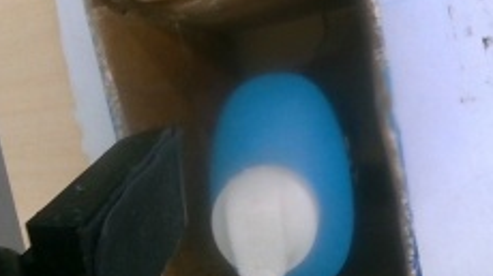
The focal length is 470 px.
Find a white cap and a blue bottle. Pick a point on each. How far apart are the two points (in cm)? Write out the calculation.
White cap: pixel (262, 223), depth: about 13.4 cm
Blue bottle: pixel (281, 185), depth: about 14.1 cm
Difference in the image plane: about 1.1 cm
Depth difference = 14.1 - 13.4 = 0.7 cm
Straight-line distance = sqrt(difference in the image plane^2 + depth difference^2) = sqrt(1.1^2 + 0.7^2) = 1.3 cm
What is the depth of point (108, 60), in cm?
17.4
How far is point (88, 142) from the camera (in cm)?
36.1
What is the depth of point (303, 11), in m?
0.30
